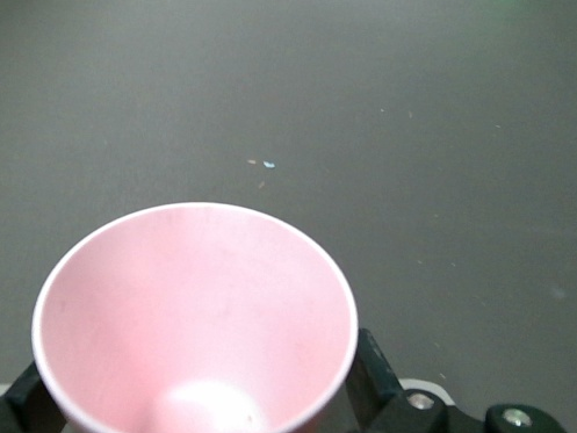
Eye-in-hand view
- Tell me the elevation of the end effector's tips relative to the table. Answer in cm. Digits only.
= 1.6
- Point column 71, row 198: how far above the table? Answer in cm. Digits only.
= 0.0
